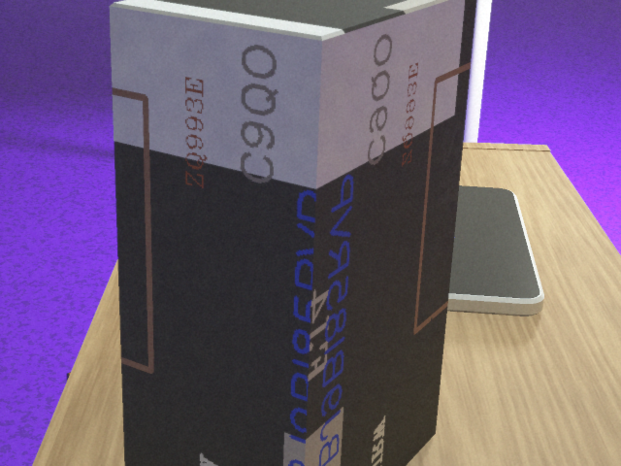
### Depth check: which is nearer the camera, the point at (94, 109) or the point at (571, 83)?
a) the point at (94, 109)
b) the point at (571, 83)
a) the point at (94, 109)

### Find the real distance, not the image one, between the point at (246, 134) and the point at (91, 343).
a) 8 centimetres
b) 29 centimetres
c) 12 centimetres
d) 18 centimetres
d) 18 centimetres

### Quick one: the point at (91, 343) nearer the lens than the point at (49, 35)?
a) Yes
b) No
a) Yes

### Camera distance of the point at (183, 37)?
a) 13 centimetres
b) 4 centimetres
c) 25 centimetres
d) 7 centimetres
c) 25 centimetres

### How far is the point at (249, 445) to the point at (183, 37)?
a) 15 centimetres
b) 11 centimetres
c) 22 centimetres
d) 8 centimetres
b) 11 centimetres

### Depth estimate for the point at (249, 445), please.
a) 12 centimetres
b) 28 centimetres
c) 44 centimetres
d) 19 centimetres
b) 28 centimetres

### Guess how far the point at (246, 134) is from the lens.
a) 36 centimetres
b) 25 centimetres
b) 25 centimetres

